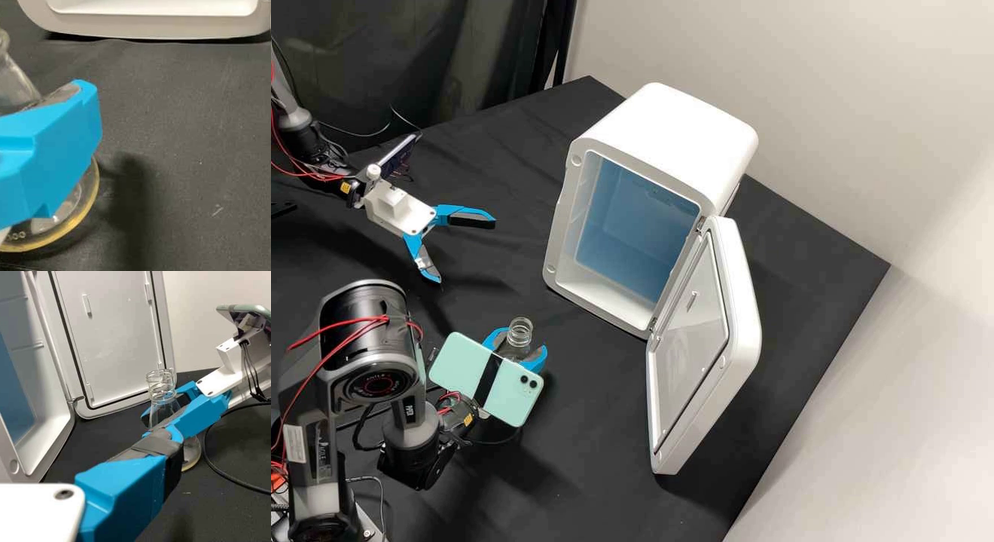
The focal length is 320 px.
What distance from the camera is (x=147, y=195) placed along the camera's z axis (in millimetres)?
220

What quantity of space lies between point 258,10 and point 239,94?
4.06 inches

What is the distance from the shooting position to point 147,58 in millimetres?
350

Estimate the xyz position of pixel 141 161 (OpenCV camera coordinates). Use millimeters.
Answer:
(5, 20, 245)

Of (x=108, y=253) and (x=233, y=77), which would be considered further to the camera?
(x=233, y=77)

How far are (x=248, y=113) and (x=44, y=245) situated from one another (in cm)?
19.5

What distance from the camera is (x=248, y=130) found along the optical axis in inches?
10.40

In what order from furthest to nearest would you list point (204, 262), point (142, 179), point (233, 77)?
point (233, 77), point (142, 179), point (204, 262)

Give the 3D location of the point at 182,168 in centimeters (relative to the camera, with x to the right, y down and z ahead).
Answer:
(3.5, 2.5, 23.7)

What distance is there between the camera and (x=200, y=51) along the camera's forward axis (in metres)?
0.36

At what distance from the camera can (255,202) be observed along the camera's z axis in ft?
0.69

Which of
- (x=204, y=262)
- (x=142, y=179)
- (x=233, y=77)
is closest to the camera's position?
(x=204, y=262)

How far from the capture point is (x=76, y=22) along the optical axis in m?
0.37

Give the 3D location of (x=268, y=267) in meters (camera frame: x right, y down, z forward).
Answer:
(0.076, 0.076, 0.176)

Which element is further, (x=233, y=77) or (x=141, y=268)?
(x=233, y=77)

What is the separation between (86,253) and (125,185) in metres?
0.05

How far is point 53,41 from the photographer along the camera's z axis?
0.38 metres

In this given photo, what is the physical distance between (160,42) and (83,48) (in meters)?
0.09

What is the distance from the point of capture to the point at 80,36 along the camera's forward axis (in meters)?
0.39

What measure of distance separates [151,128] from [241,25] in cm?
16.7

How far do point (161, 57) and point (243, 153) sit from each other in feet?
0.51

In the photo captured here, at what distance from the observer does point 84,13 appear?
0.36 meters
